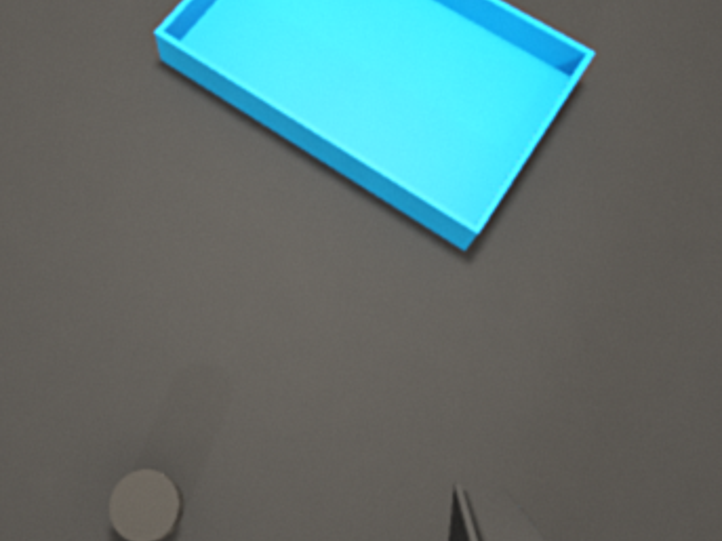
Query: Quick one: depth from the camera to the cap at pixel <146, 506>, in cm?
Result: Depth: 36.5 cm.
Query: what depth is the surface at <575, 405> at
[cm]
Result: Roughly 43.4 cm.
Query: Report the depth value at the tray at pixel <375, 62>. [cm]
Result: 48.4 cm, roughly.
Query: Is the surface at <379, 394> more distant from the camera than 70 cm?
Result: No
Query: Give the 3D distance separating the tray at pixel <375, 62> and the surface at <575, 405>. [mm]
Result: I get 239 mm.
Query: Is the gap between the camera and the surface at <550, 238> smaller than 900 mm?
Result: Yes
